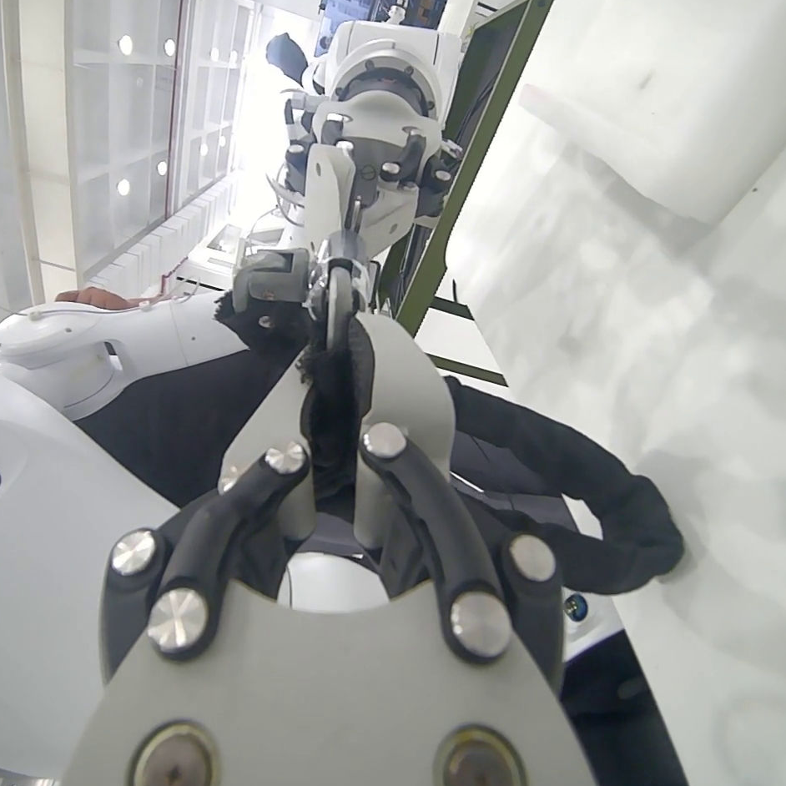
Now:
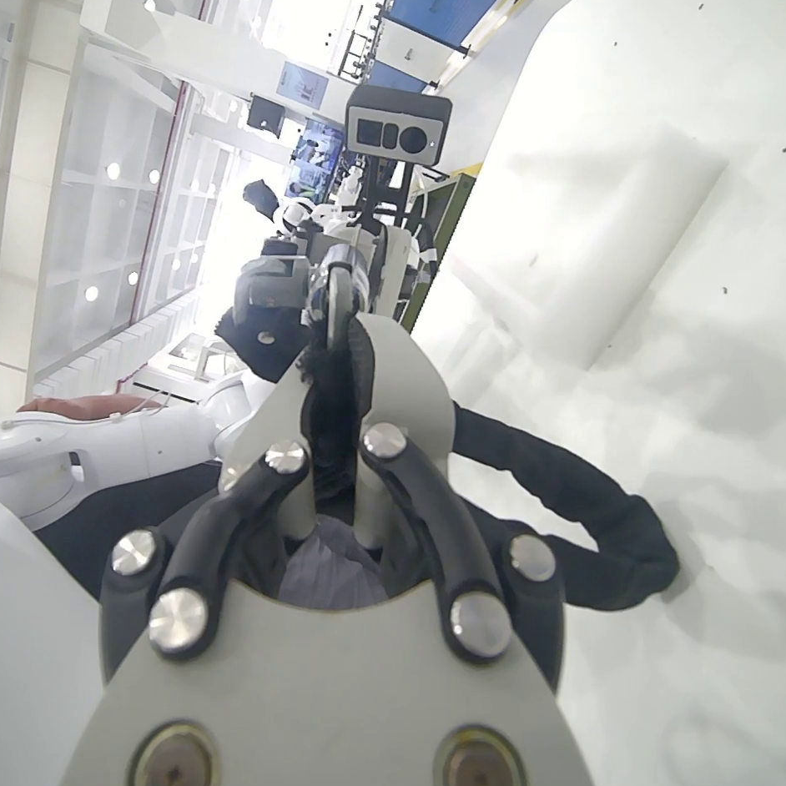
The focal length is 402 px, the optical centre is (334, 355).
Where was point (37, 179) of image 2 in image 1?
[48, 63]
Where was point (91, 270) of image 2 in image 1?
[119, 162]
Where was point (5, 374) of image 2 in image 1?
[56, 274]
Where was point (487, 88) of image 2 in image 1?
out of view
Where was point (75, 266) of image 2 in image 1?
[103, 158]
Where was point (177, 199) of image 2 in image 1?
[197, 72]
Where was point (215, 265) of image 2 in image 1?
[246, 148]
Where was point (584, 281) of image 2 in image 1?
[736, 89]
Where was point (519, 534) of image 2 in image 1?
on the gripper
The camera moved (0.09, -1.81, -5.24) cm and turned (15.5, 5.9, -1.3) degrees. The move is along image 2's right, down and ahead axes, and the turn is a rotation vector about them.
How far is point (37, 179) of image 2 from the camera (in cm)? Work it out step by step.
In image 1: (48, 63)
Lens distortion: too large to triangulate
Estimated depth ≈ 358.5 cm
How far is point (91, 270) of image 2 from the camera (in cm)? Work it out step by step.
In image 1: (119, 162)
Lens distortion: small
Without the rotation = (119, 162) rotated by (-15.5, -5.9, 1.3) degrees = (88, 271)
Disparity in x = 88 - 91 = -3 px, too small to triangulate
Estimated depth ≈ 492.9 cm
